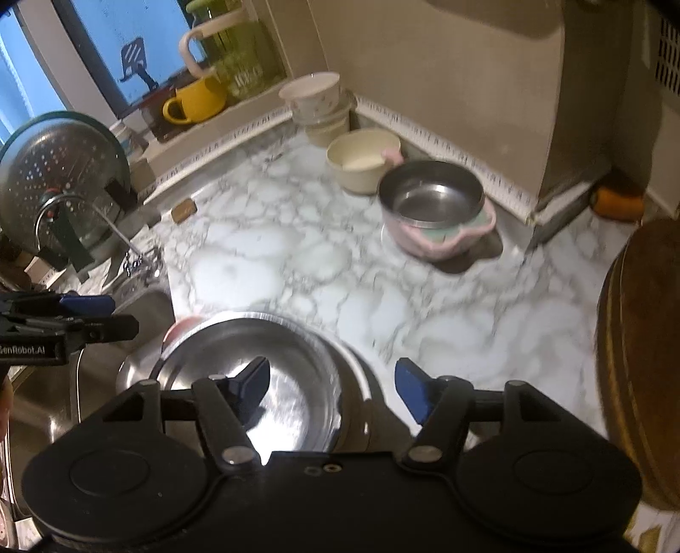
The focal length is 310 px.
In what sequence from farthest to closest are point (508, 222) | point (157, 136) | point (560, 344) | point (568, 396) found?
point (157, 136)
point (508, 222)
point (560, 344)
point (568, 396)

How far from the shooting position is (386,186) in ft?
1.201

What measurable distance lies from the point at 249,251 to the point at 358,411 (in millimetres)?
285

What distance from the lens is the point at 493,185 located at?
0.339 metres

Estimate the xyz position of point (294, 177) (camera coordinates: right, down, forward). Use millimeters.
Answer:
(-70, -198, 531)

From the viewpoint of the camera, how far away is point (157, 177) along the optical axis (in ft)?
1.739

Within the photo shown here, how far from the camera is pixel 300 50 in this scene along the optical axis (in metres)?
0.482

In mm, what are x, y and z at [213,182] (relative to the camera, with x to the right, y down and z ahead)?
(-247, -220, 590)

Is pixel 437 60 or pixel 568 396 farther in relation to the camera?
pixel 437 60

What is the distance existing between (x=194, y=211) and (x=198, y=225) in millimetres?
47

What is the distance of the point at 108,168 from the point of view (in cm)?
43.9

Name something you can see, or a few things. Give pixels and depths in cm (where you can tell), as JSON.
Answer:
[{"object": "white-rimmed dish", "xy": [361, 376], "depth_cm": 30.2}, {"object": "steel bowl", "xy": [255, 353]}, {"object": "pink dish", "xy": [182, 328]}]

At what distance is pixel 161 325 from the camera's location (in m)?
0.576

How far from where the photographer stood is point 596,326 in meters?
0.270

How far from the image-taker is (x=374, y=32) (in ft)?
1.124

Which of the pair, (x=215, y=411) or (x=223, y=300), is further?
(x=223, y=300)

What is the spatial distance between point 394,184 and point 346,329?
0.188 m

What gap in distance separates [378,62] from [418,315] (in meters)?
0.380
